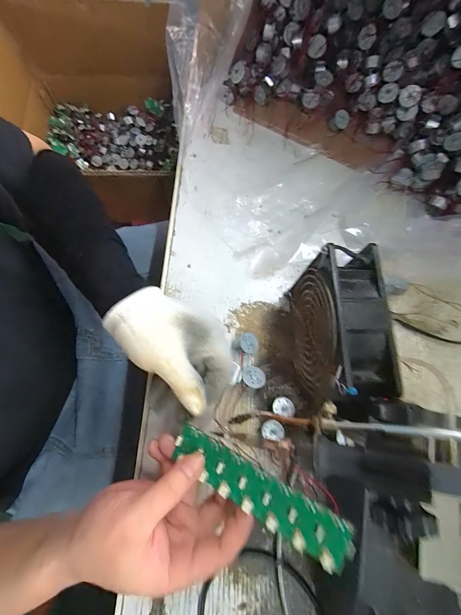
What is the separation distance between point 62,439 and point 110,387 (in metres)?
0.082

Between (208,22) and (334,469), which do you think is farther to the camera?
(208,22)

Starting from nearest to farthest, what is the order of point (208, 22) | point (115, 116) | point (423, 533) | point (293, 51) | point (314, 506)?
point (423, 533), point (314, 506), point (208, 22), point (293, 51), point (115, 116)

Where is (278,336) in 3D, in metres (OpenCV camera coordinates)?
(0.056, 0.033, 0.313)

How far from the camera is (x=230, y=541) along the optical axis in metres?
0.196

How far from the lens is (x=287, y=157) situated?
1.226 ft

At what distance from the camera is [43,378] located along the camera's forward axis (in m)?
0.324

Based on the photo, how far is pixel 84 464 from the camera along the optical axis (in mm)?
349

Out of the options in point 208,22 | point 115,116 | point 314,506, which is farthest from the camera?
point 115,116

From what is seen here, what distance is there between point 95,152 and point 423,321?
2.463 feet

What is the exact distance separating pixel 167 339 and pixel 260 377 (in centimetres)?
11.6

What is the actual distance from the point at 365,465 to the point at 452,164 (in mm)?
379

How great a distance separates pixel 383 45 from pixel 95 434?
0.633 meters

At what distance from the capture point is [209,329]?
0.770 ft

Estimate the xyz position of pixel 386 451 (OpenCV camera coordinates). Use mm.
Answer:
(87, 80, 151)

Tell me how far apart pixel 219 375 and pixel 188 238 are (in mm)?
178

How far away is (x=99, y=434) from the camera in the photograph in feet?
1.187

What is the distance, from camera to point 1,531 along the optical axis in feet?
0.823

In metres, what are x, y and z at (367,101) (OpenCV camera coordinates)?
(0.185, -0.279, 0.365)

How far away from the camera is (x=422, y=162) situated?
348mm

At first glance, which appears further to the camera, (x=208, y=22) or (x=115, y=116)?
(x=115, y=116)

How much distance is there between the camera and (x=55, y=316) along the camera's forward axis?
35.5cm

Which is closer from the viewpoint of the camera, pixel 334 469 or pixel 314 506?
pixel 334 469
